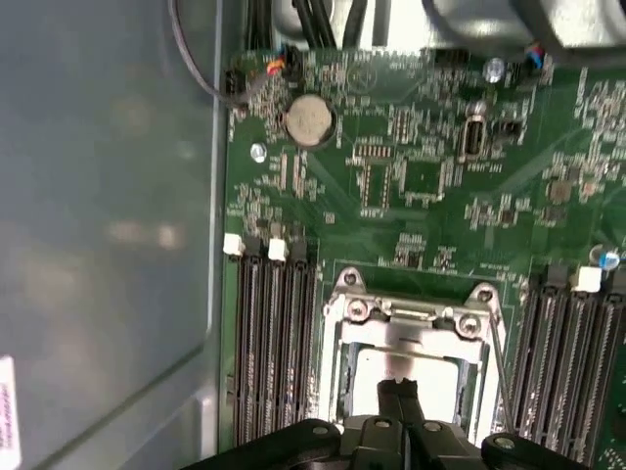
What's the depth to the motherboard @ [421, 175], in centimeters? ~15.8 cm
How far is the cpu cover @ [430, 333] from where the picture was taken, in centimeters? ~15.9 cm
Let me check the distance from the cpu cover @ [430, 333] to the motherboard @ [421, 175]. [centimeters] ~6.5 cm
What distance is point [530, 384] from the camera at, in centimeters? ~15.6 cm
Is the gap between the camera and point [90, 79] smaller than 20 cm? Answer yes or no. yes
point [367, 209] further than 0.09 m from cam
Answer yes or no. yes
